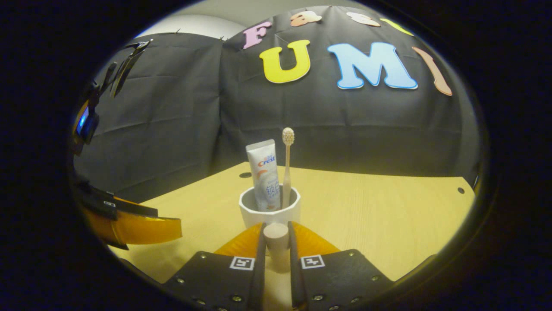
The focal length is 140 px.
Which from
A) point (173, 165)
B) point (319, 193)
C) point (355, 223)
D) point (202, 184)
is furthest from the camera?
point (173, 165)

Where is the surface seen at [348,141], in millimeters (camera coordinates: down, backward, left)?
(-121, -485, -290)

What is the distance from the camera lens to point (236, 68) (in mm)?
671

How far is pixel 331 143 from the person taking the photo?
529 mm

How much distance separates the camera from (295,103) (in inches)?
22.24

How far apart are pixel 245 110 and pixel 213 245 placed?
75.8 cm

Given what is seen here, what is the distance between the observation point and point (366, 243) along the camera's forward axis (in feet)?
0.509

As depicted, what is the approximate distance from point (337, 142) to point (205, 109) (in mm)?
821

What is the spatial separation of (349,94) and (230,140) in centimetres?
74.8

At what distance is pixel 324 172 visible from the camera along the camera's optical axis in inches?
19.31

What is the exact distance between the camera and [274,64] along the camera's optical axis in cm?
53.8

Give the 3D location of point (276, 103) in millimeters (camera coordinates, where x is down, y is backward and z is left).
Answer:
(-353, -616, -16)

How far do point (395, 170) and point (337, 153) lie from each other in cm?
26.0

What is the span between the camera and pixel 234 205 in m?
0.326

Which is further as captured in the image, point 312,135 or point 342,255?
point 312,135

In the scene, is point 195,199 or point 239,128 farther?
point 239,128

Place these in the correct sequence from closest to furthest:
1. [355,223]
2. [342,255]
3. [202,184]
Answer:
[342,255] < [355,223] < [202,184]

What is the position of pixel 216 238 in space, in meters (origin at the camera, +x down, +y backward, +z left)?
(0.141, -0.213, 0.103)

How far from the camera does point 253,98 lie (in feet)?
2.229

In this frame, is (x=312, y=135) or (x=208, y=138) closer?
(x=312, y=135)

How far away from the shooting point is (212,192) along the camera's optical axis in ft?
1.301

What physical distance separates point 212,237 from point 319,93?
638mm

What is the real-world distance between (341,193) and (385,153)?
0.962ft
